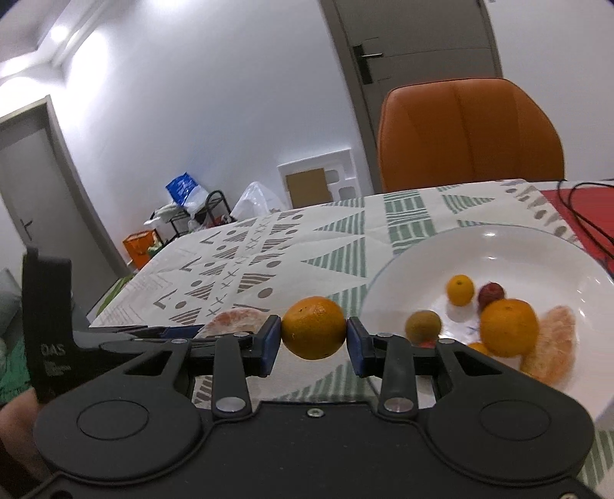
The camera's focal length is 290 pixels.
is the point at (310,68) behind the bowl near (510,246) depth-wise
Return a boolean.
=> true
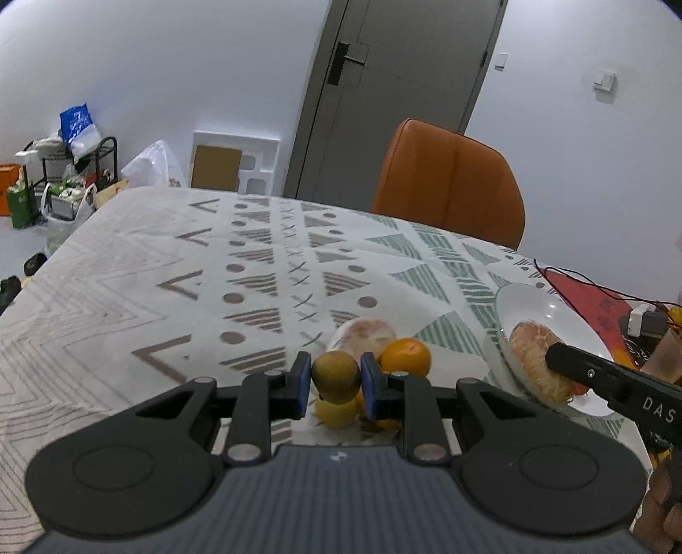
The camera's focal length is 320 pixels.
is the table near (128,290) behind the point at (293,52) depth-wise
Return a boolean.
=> false
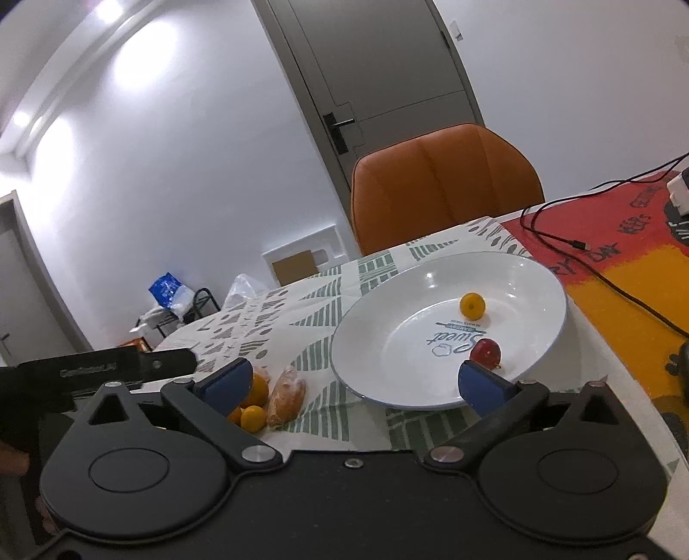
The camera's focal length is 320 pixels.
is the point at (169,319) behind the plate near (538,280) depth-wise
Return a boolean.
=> true
